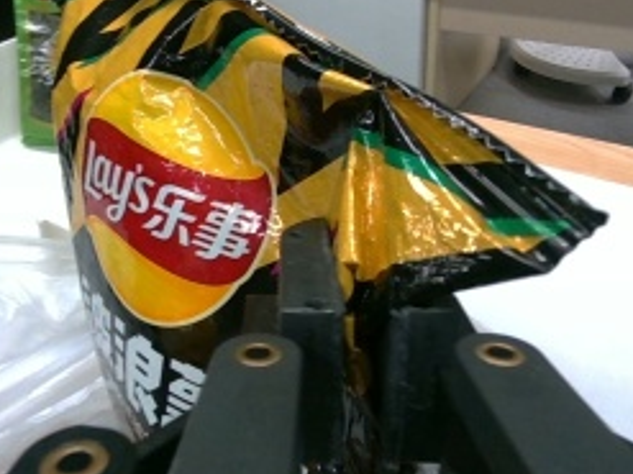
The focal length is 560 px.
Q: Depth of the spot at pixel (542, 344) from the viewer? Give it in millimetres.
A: 280 mm.
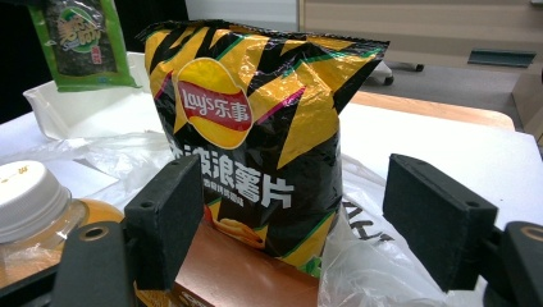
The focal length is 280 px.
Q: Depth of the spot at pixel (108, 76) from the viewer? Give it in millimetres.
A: 351 mm.
